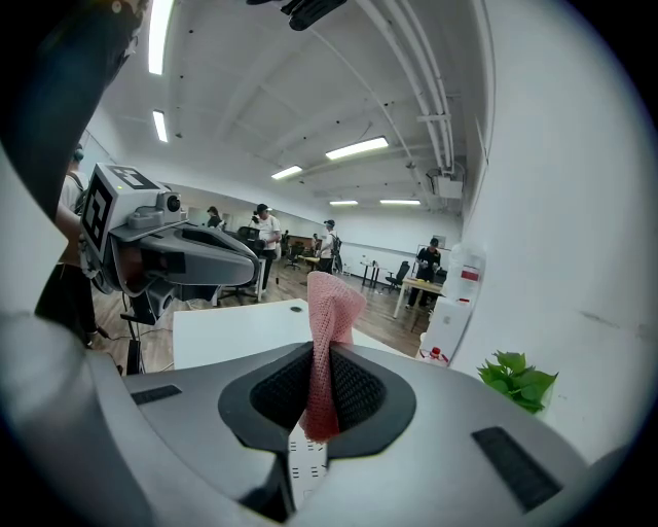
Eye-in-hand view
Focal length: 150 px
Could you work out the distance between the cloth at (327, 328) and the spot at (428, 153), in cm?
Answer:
~390.4 cm
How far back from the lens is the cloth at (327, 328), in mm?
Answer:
~105 mm
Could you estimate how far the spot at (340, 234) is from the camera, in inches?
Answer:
~252.0 in
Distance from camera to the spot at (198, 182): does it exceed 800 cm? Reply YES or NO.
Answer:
NO
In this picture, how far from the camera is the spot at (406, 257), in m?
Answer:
~5.054 m
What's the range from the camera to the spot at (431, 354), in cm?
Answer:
~96.5 cm
